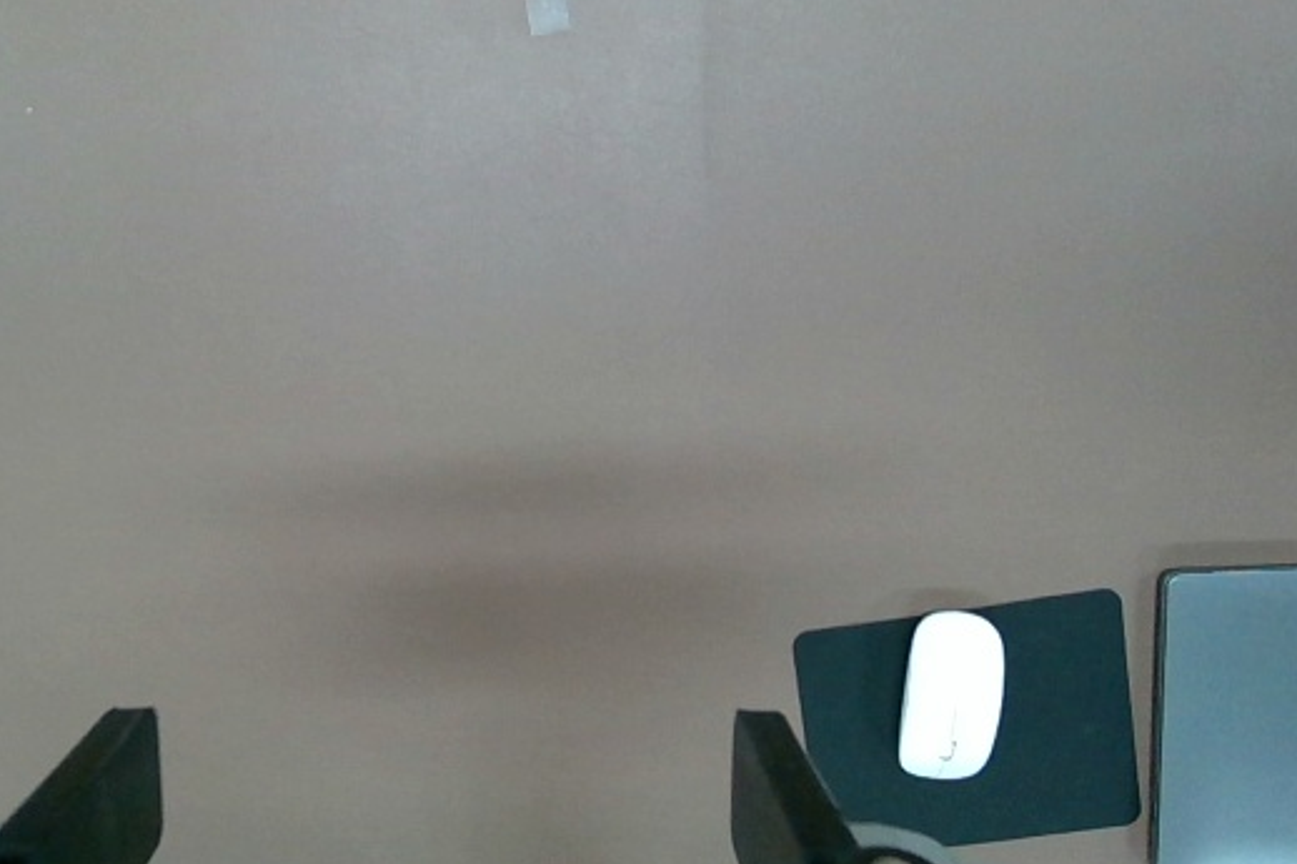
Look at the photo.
Q: From end to end, how long is the mouse?
A: Maybe 0.112 metres.
Q: Check whether the width of the mouse is under 0.08 metres.
A: Yes
Q: how far away is the mouse from the camera in this shot
A: The depth is 0.603 metres.
